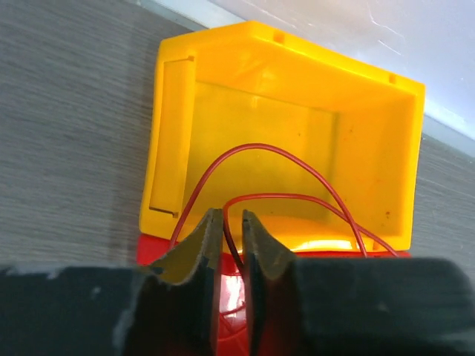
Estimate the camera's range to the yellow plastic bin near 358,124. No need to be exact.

0.24 m

